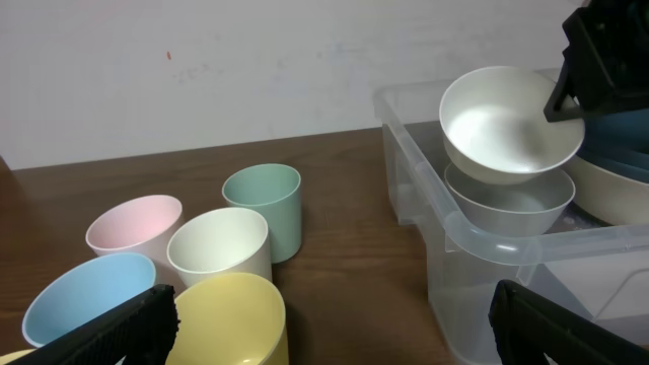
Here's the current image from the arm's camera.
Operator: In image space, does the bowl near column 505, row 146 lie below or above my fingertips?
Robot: above
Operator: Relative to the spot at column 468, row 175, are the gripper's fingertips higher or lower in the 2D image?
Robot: lower
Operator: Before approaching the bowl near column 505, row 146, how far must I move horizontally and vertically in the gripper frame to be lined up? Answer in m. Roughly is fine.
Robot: 0.17 m right, 0.03 m down
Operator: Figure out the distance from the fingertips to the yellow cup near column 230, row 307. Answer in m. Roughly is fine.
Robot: 0.16 m
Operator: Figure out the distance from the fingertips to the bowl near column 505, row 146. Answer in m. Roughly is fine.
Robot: 0.28 m
